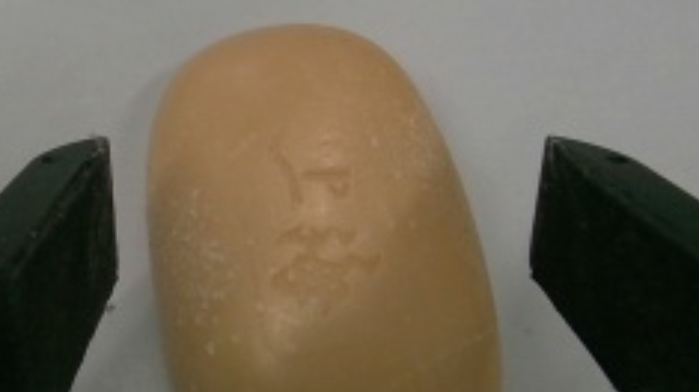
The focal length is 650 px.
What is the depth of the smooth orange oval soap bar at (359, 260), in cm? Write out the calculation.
Physical size: about 5.6 cm
Edges: (159, 293), (476, 242)
Apparent size = sqrt((476 - 159)^2 + (293 - 242)^2) = 321 px
Depth = focal length * physical size / apparent size = 650 * 5.6 / 321 = 11.3 cm
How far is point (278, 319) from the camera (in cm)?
10.4
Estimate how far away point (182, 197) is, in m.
0.117
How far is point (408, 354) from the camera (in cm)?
10.1
